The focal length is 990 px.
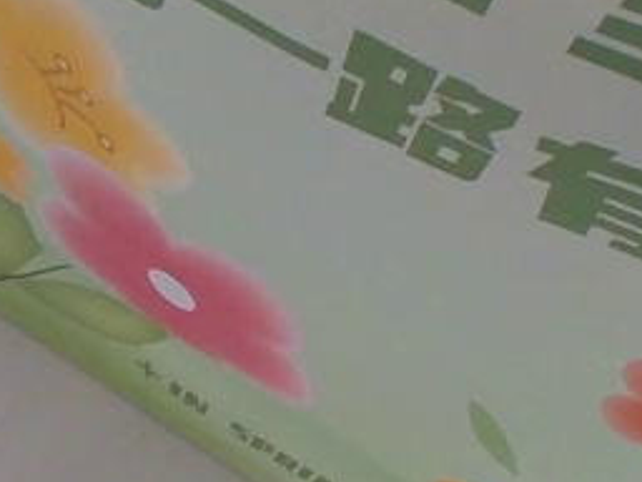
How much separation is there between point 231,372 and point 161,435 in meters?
0.067

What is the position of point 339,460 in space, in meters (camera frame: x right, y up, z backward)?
(0.005, -0.049, -0.225)

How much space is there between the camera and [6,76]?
0.190m

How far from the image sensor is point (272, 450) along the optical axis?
0.246 m

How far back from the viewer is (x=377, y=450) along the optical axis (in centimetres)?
21.0

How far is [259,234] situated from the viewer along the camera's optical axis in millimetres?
169

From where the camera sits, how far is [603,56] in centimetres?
9.9

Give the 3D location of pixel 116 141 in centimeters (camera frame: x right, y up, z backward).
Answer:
(-3.6, 1.8, -17.8)

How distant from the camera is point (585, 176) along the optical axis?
113 mm

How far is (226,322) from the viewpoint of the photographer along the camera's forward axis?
0.204 metres

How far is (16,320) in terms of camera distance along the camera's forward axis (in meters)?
0.288

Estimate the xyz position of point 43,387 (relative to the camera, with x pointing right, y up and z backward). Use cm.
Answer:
(-7.7, -4.0, -28.4)

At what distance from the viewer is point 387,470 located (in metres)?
0.213
